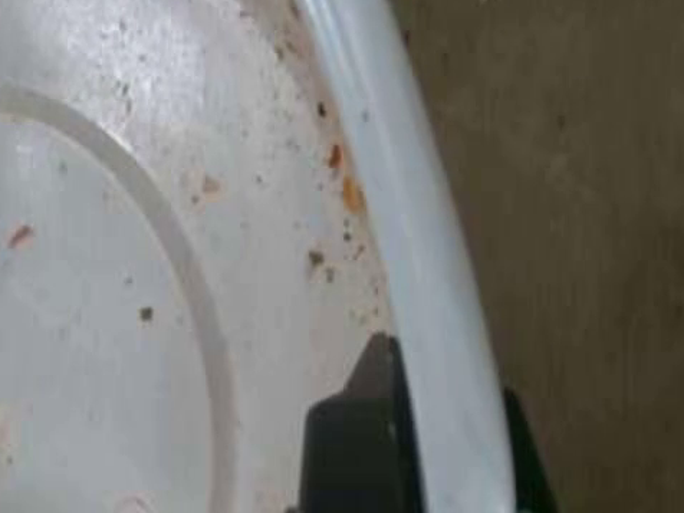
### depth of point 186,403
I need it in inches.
6.6 in

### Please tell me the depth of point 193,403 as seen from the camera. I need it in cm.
16.8 cm

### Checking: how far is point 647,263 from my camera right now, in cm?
68.0 cm

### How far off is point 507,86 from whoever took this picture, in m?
0.715 m

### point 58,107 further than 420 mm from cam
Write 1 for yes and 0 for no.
0

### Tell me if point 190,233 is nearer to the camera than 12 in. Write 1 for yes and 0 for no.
1

